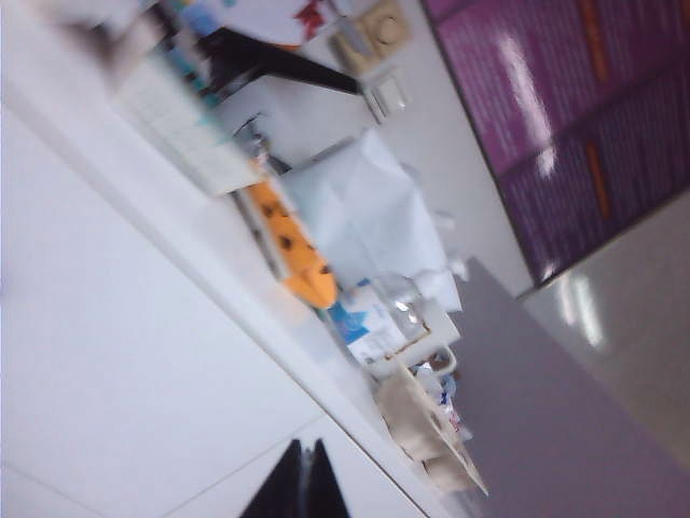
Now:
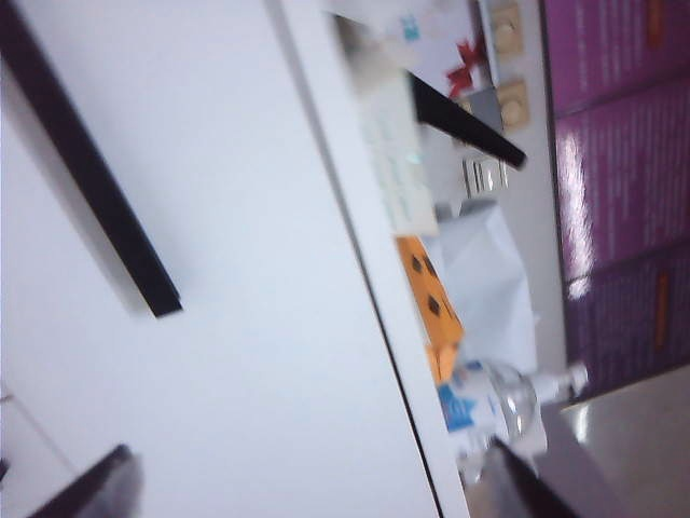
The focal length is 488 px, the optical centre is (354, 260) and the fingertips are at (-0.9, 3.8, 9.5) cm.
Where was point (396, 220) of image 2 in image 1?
[213, 181]
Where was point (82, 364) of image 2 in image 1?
out of view
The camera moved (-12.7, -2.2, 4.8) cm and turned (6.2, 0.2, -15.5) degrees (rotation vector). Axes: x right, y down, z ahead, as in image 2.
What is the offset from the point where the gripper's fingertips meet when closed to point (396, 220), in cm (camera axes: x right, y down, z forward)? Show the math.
In image 1: (213, 181)
Lens distortion: small
With the camera's turn undone = (213, 181) rotated by (-6.2, -0.2, 15.5) degrees = (232, 199)
Parallax in x = 232 − 396 = -164 px
Pixels from centre = 232 − 354 = -122 px
Depth = (focal length × move right − pixels from centre × move ahead) / parallax = (488 × (-12.7) − (-122) × 4.8) / (-164) = (-6197.6 − (-585.6)) / (-164) = -5612 / (-164) = 34.2 cm
Right of the camera = (x − centre x) × depth / focal length = (396 − 354) × 34.2 / 488 = 2.9 cm
Down from the camera = (y − centre y) × depth / focal length = (220 − 260) × 34.2 / 488 = -2.8 cm
From the fingertips = (right, down, depth) − fingertips = (2.9, -2.8, 34.2) − (-0.9, 3.8, 9.5) = (3.8, -6.6, 24.7) cm
Would the fingertips close on that exact spot? no
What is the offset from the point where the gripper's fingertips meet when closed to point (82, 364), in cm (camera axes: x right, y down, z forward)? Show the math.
In image 1: out of view, so can't triangulate
Depth by eye ≈ 24.9 cm
Right of the camera ≈ -13.7 cm
Down from the camera ≈ 5.3 cm
From the fingertips = (right, down, depth) − fingertips = (-13.7, 5.3, 24.9) − (-0.9, 3.8, 9.5) = (-12.8, 1.5, 15.4) cm
Would the fingertips close on that exact spot? no
